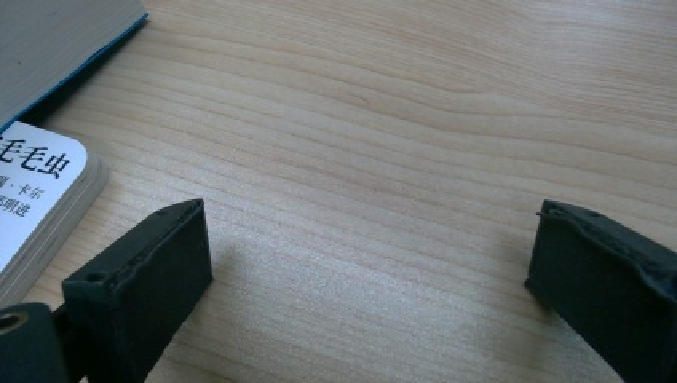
Input: How far off is the point at (149, 88) from whoever took this picture (inches)?
Output: 5.1 inches
Input: Calculate the distance from the point at (559, 67) to the point at (617, 319). (Unit: inches)
Output: 4.1 inches
Input: Please give distance of the point at (471, 91) from the point at (150, 78). (Unit: inches)
Output: 4.7 inches
Input: Guess how far the point at (387, 321) is from the lens. (Unit: inches)
Output: 3.6 inches
